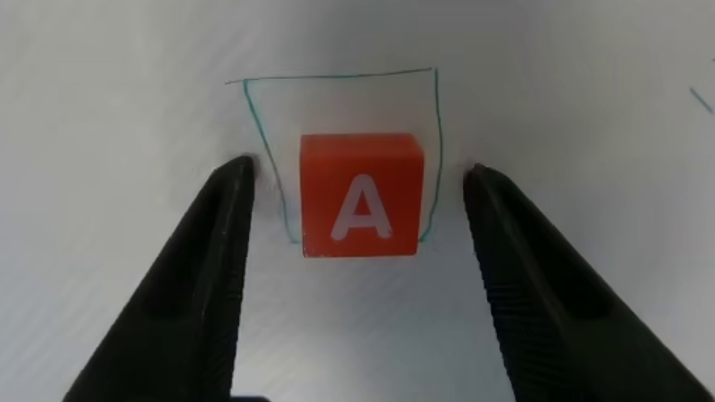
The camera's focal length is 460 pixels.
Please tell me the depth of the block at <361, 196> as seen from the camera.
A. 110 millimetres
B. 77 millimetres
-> A.
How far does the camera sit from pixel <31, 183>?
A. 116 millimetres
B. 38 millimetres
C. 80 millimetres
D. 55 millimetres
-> A.
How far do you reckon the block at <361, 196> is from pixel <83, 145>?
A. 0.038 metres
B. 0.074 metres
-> B.
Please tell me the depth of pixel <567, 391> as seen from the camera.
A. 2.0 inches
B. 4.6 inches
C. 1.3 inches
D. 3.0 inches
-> D.
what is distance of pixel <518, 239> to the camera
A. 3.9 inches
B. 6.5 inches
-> A.
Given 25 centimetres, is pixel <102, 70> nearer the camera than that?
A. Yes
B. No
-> A.
